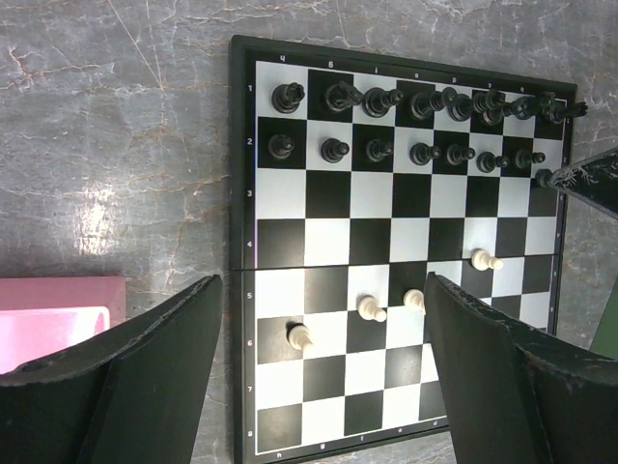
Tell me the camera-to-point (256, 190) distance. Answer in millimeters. About 262 millimeters
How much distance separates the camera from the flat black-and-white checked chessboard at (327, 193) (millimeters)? About 275 millimeters
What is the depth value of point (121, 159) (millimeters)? About 251 millimeters
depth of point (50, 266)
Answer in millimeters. About 247 millimeters
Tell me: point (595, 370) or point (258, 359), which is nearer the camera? Point (595, 370)
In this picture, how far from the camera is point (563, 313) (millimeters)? About 378 millimeters
